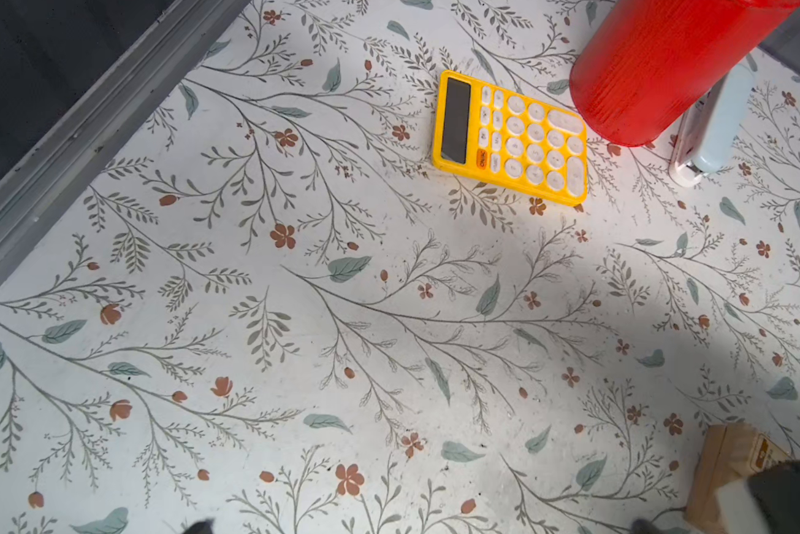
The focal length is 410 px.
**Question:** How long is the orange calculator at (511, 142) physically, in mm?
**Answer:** Estimated 138 millimetres.

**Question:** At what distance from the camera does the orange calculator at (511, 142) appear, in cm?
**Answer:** About 34.3 centimetres from the camera.

